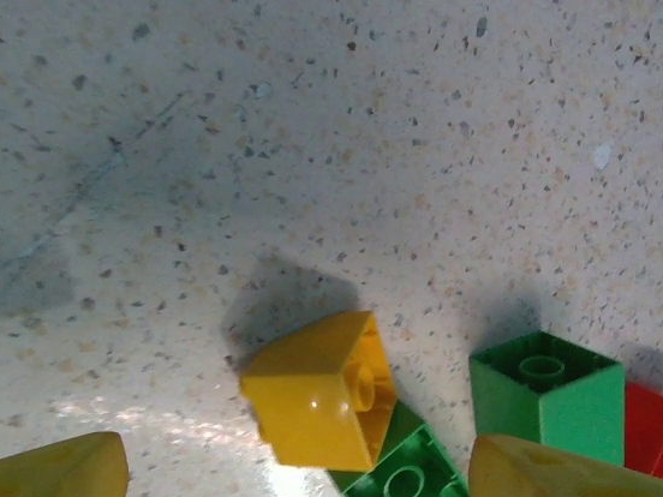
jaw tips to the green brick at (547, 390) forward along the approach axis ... 40mm
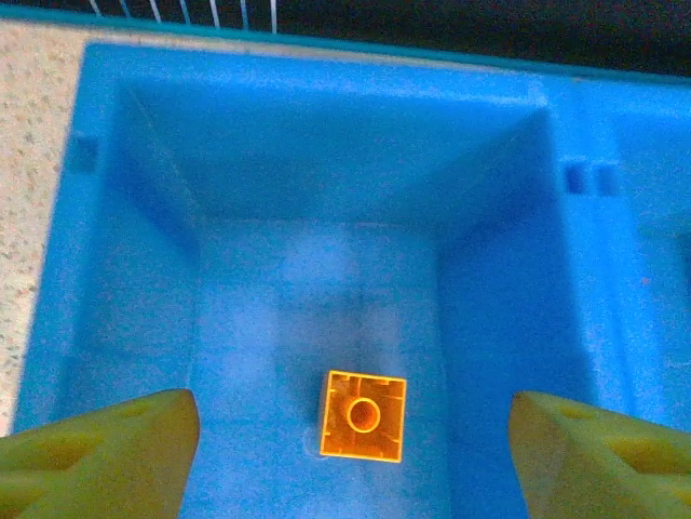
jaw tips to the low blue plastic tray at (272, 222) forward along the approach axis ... 141mm
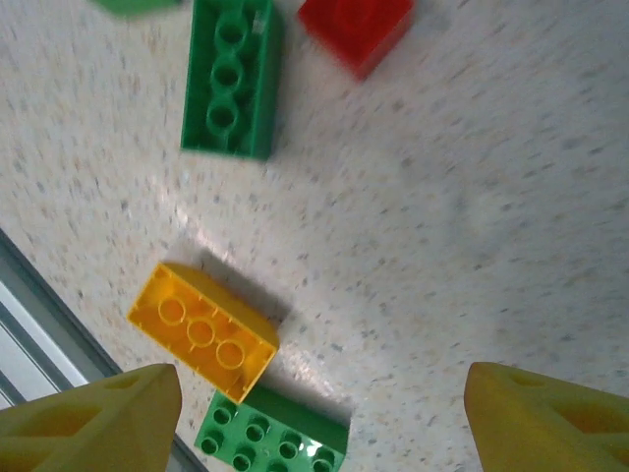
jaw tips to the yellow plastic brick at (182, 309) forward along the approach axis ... 70mm
